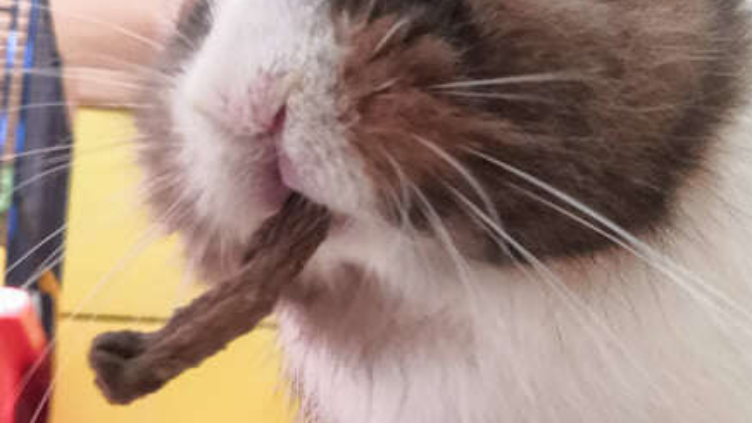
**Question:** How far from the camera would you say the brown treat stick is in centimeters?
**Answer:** 33.7

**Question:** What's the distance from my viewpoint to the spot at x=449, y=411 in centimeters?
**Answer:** 37.2

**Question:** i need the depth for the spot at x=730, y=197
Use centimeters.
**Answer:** 37.5

